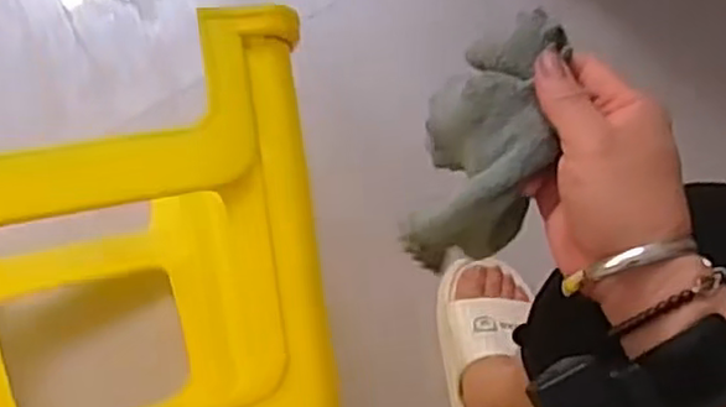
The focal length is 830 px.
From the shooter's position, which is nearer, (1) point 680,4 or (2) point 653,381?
(2) point 653,381

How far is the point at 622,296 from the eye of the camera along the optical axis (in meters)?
0.351

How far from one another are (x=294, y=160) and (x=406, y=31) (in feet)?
1.029

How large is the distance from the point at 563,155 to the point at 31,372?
554mm

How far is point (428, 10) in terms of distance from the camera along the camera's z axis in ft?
2.718

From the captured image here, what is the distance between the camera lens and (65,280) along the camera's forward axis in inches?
30.20

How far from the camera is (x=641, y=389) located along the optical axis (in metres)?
0.346

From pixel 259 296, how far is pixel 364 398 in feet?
0.846

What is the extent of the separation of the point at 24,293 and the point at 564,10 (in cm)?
57.8

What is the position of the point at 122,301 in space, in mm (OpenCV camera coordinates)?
(-224, 93, 770)

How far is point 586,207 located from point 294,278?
237mm

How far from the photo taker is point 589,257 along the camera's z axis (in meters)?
0.359

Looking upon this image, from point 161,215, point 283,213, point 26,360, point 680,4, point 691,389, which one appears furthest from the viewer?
point 680,4

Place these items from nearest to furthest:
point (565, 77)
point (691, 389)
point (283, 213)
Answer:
1. point (691, 389)
2. point (565, 77)
3. point (283, 213)

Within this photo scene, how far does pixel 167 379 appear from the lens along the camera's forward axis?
0.762m

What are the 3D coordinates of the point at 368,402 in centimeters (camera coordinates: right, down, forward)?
(0.5, 18.4, 74.5)

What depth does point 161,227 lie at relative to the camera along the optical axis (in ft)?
2.638

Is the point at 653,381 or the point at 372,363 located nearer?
the point at 653,381

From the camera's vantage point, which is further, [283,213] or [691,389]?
[283,213]

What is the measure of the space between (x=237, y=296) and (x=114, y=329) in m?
0.283

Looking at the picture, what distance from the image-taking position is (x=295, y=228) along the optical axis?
54.8 centimetres

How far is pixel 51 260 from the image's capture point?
0.772 m

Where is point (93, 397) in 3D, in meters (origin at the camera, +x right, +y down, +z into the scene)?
(-0.244, 0.177, 0.741)
